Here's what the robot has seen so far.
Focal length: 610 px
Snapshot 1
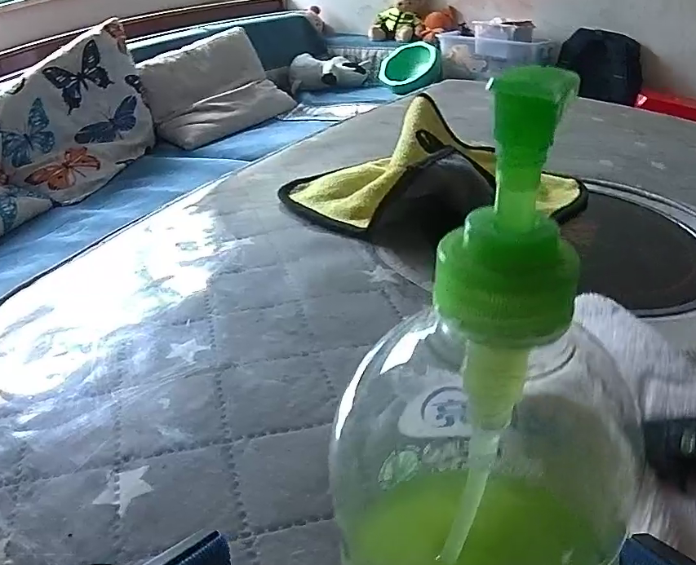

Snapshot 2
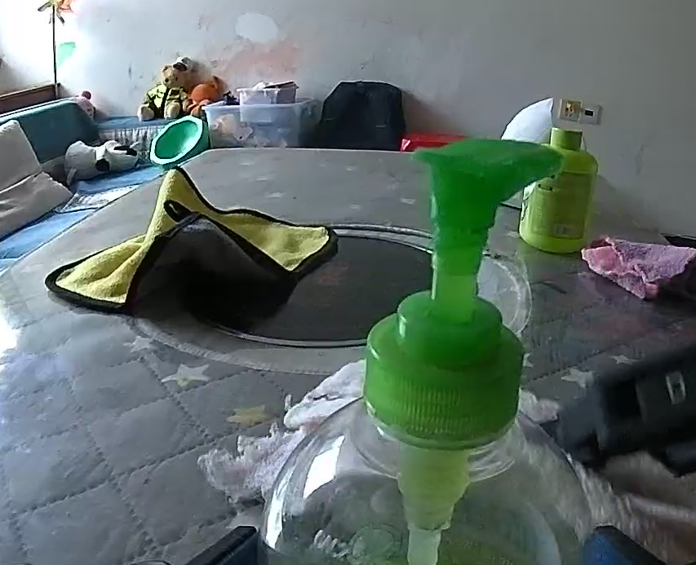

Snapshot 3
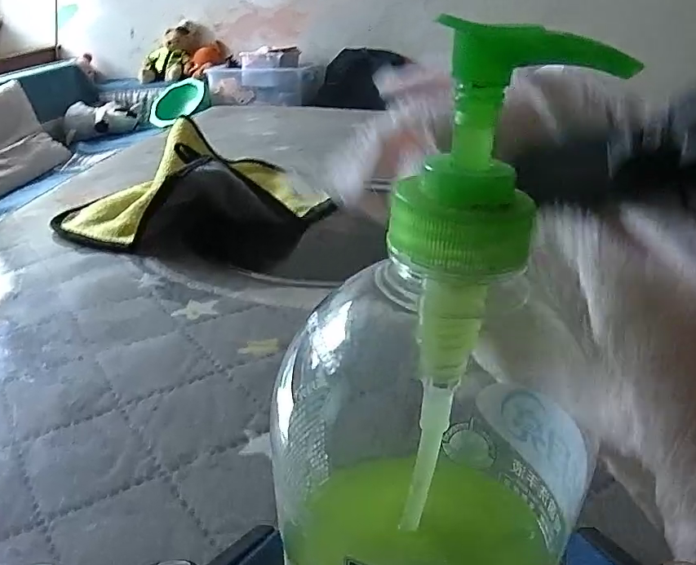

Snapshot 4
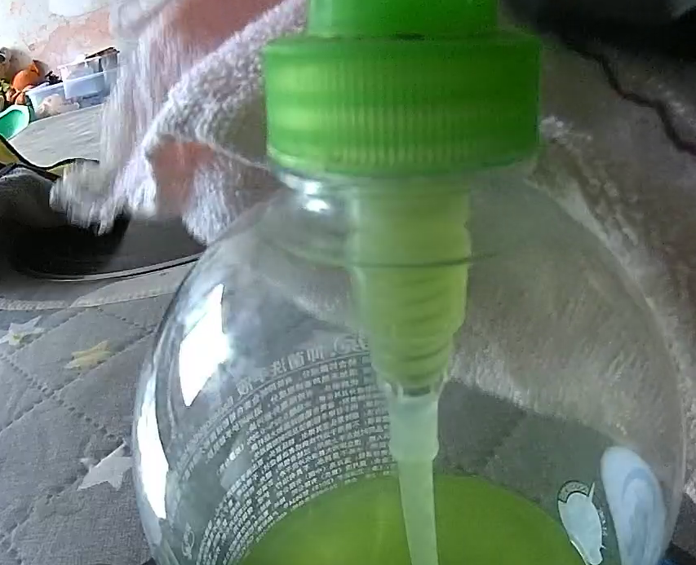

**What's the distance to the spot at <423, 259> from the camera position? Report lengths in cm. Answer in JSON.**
{"answer_cm": 7.3}

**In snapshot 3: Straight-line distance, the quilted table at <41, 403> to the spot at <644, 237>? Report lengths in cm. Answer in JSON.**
{"answer_cm": 26.9}

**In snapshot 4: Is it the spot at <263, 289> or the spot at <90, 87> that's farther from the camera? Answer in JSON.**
{"answer": "spot at <90, 87>"}

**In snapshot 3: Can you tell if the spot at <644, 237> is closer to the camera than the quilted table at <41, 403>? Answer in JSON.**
{"answer": true}

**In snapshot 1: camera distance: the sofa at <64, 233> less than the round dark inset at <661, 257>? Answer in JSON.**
{"answer": false}

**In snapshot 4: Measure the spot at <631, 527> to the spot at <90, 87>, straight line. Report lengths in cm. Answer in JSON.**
{"answer_cm": 251.1}

